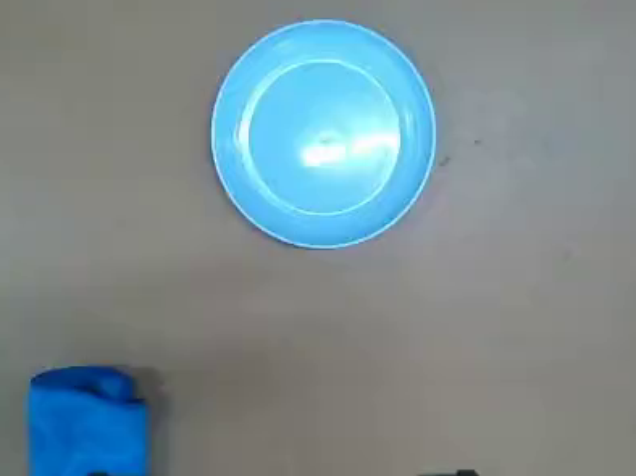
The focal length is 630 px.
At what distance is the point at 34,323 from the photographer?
23.30 inches

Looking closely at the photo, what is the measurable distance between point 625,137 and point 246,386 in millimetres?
424

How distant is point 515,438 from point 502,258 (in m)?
0.177

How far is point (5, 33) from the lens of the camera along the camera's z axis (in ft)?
1.898

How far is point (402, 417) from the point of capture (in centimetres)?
59.4

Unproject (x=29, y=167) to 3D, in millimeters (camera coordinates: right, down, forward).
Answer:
(-266, -65, 584)

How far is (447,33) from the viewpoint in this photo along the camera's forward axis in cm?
57.7

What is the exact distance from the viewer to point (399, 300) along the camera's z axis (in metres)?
0.588

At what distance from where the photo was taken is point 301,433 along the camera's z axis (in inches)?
23.43

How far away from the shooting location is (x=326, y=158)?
1.889 ft

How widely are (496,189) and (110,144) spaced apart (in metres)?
0.358

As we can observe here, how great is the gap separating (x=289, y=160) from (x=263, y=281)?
0.115 meters

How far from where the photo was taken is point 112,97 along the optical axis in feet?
1.905

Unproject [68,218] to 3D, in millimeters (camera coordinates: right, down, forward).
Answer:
(-232, -17, 586)

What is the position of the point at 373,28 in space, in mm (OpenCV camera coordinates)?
(50, -188, 577)

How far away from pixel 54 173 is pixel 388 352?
13.94 inches

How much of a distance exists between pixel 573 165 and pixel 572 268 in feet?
0.316

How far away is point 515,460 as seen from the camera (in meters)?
0.595
